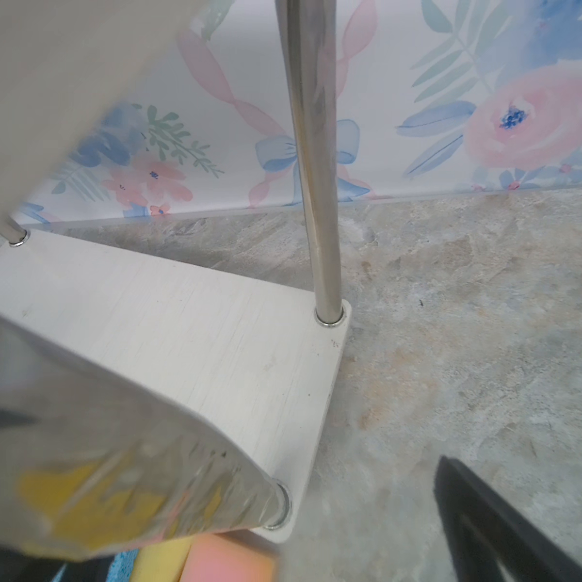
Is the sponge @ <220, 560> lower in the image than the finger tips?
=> Yes.
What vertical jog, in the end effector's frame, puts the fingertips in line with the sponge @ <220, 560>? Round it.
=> Down 21cm.
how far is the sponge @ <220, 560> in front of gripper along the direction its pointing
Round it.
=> 8cm.
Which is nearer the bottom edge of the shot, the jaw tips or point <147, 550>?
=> Point <147, 550>.
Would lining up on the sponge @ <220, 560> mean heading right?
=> No.
